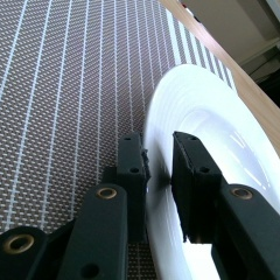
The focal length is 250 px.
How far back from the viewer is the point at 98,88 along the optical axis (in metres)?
0.15

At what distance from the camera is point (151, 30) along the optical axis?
235 mm

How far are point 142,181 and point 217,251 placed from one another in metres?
0.03

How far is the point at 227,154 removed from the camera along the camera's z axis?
0.22 metres

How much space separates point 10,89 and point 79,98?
0.04m

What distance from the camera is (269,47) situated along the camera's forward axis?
1.76 metres

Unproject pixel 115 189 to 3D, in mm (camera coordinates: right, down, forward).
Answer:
(-7, 14, 72)

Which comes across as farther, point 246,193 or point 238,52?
point 238,52

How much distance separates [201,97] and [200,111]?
0.034ft

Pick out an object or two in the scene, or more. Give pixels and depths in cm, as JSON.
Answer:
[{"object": "placemat", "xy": [50, 88], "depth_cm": 12.6}, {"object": "plate", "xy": [214, 127], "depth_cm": 20.4}]

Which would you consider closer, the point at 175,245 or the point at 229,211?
the point at 229,211

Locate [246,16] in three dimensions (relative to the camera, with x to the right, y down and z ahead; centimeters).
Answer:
(67.7, -78.2, 161.2)

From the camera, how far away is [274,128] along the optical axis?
444 millimetres

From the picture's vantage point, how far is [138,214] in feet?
0.26

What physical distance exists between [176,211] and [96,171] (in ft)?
0.15

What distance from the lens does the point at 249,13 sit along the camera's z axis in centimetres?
159.1

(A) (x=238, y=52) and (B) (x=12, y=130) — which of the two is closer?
(B) (x=12, y=130)

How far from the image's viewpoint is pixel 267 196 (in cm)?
22.1
